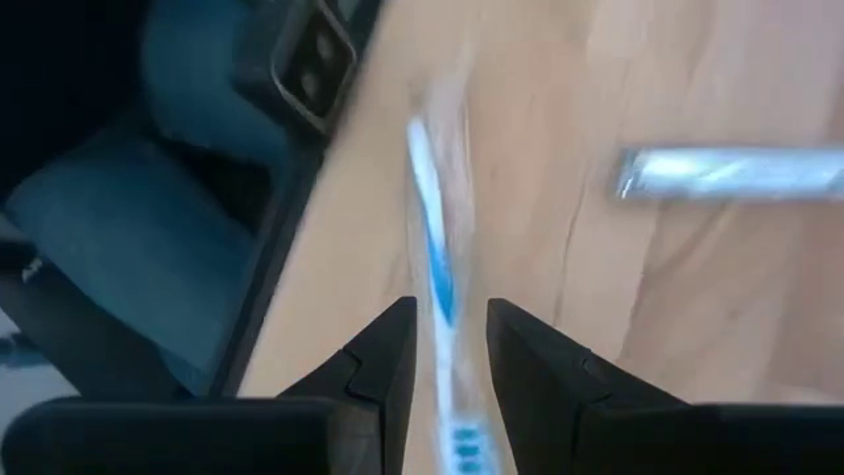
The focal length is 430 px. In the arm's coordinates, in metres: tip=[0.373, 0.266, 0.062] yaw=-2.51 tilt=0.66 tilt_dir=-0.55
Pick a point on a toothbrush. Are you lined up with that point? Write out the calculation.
Toothbrush: pixel (462, 429)
Spot straight below the gripper: (492, 326)
Error right in the picture ≈ -0.013 m
Error up in the picture ≈ -0.038 m
Picture right, in the arm's axes = (cos(yaw), sin(yaw)) = (cos(-2.51), sin(-2.51)) = (-0.807, -0.590)
Picture up, in the arm's axes = (-sin(yaw), cos(yaw)) = (0.590, -0.807)
Move = error right · picture right + error up · picture up = -0.013 · (-0.807, -0.590) + (-0.038) · (0.590, -0.807) = (-0.012, 0.038) m
Target = tip + move = (0.373, 0.266) + (-0.012, 0.038) = (0.361, 0.304) m
Length of the move = √((-0.012)² + 0.038²) = 0.040 m
Lined up (within 0.02 m)? 0.040 ≥ 0.02, so no
